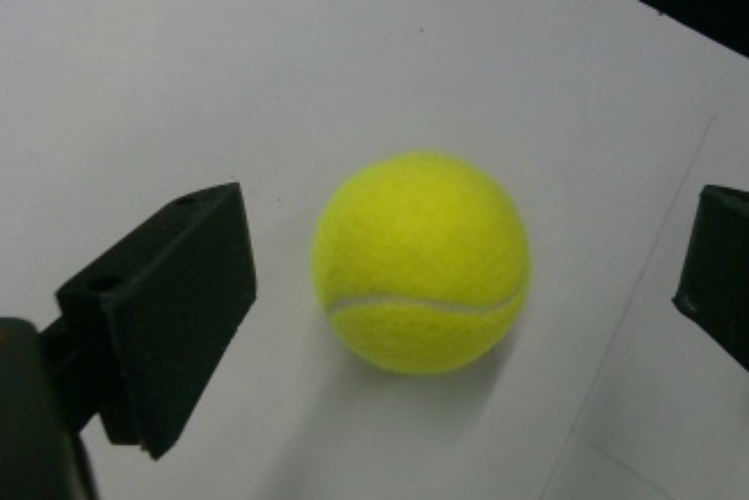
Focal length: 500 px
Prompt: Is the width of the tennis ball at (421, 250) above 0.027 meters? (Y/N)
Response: Y

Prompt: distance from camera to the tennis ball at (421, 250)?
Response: 122 millimeters

